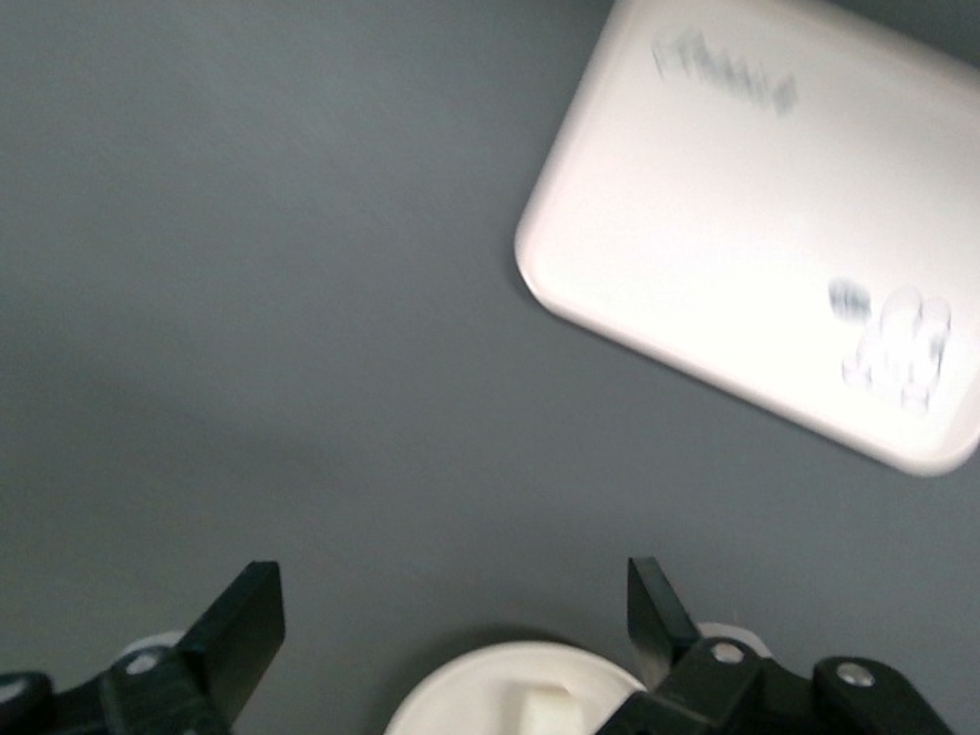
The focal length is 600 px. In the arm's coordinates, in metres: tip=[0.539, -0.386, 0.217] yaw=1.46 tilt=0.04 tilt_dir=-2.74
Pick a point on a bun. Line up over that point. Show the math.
Bun: at (539, 714)
Spot straight below the gripper: (486, 453)
Gap right in the image ≈ 0.031 m
Gap up in the image ≈ -0.174 m
Image right, in the arm's axes = (cos(yaw), sin(yaw)) = (cos(1.46), sin(1.46)) = (0.111, 0.994)
Image up, in the arm's axes = (-sin(yaw), cos(yaw)) = (-0.994, 0.111)
Move = gap right × image right + gap up × image up = 0.031 × (0.111, 0.994) + (-0.174) × (-0.994, 0.111) = (0.176, 0.012) m
Goal = tip + move = (0.539, -0.386) + (0.176, 0.012) = (0.715, -0.374) m
Length of the move = √(0.176² + 0.012²) = 0.176 m
Lined up before the move (within 0.02 m)? 0.176 ≥ 0.02, so no
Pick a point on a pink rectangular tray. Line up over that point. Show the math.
Pink rectangular tray: at (737, 230)
Spot straight below the gripper: (486, 453)
Gap right in the image ≈ 0.156 m
Gap up in the image ≈ 0.137 m
Image right, in the arm's axes = (cos(yaw), sin(yaw)) = (cos(1.46), sin(1.46)) = (0.111, 0.994)
Image up, in the arm's axes = (-sin(yaw), cos(yaw)) = (-0.994, 0.111)
Move = gap right × image right + gap up × image up = 0.156 × (0.111, 0.994) + 0.137 × (-0.994, 0.111) = (-0.119, 0.170) m
Goal = tip + move = (0.539, -0.386) + (-0.119, 0.170) = (0.420, -0.216) m
Length of the move = √((-0.119)² + 0.170²) = 0.208 m
Lined up before the move (within 0.02 m)? 0.208 ≥ 0.02, so no
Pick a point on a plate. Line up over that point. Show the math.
Plate: at (460, 708)
Spot straight below the gripper: (486, 453)
Gap right in the image ≈ -0.021 m
Gap up in the image ≈ -0.166 m
Image right, in the arm's axes = (cos(yaw), sin(yaw)) = (cos(1.46), sin(1.46)) = (0.111, 0.994)
Image up, in the arm's axes = (-sin(yaw), cos(yaw)) = (-0.994, 0.111)
Move = gap right × image right + gap up × image up = -0.021 × (0.111, 0.994) + (-0.166) × (-0.994, 0.111) = (0.163, -0.039) m
Goal = tip + move = (0.539, -0.386) + (0.163, -0.039) = (0.702, -0.425) m
Length of the move = √(0.163² + (-0.039)²) = 0.168 m
Lined up before the move (within 0.02 m)? 0.168 ≥ 0.02, so no
